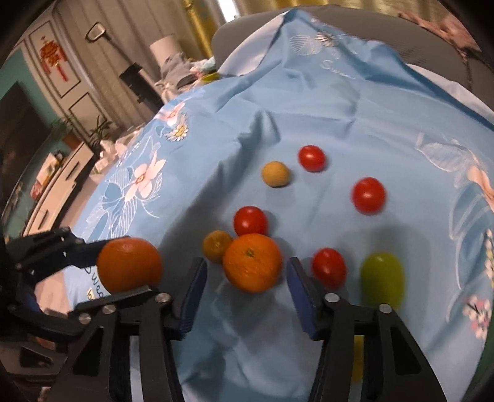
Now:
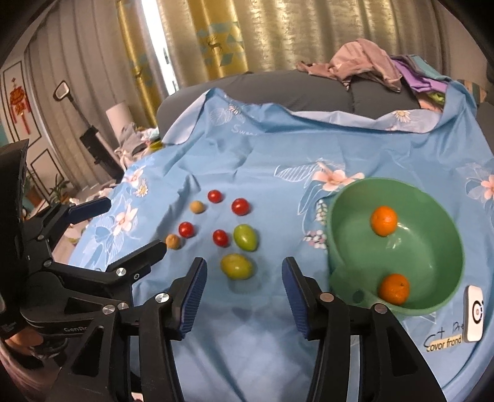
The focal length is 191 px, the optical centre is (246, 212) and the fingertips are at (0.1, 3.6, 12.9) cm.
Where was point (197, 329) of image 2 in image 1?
out of view
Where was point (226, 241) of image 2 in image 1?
[340, 274]
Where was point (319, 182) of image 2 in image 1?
[481, 191]
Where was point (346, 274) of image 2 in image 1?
out of view
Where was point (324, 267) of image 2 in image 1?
out of view
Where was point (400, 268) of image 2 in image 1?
out of view
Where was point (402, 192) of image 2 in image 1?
out of view
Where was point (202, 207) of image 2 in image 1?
[285, 176]
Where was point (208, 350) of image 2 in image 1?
out of view
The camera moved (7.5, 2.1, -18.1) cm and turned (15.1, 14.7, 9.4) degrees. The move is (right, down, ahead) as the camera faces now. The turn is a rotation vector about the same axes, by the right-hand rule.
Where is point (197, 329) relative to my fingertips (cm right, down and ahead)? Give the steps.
Match in image 1: out of view, so can't triangulate
Depth by eye ~ 18.7 cm
Right of the camera ~ -5.6 cm
Down from the camera ~ 13.7 cm
Offset = (right, down, depth) - fingertips = (-5.6, 13.7, 18.7) - (0.1, 3.6, 12.9) = (-5.7, 10.1, 5.8) cm
Is that point where the fingertips would close? no
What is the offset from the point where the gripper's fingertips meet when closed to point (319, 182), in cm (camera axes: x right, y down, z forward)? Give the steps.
Match in image 1: (481, 191)
Lens distortion: too large to triangulate
Depth by eye ~ 31.5 cm
Right of the camera ~ 12.9 cm
Down from the camera ~ -5.2 cm
Offset = (right, down, depth) - fingertips = (12.9, -5.2, 31.5) - (0.1, 3.6, 12.9) = (12.8, -8.8, 18.6) cm
Is that point where the fingertips would close? no
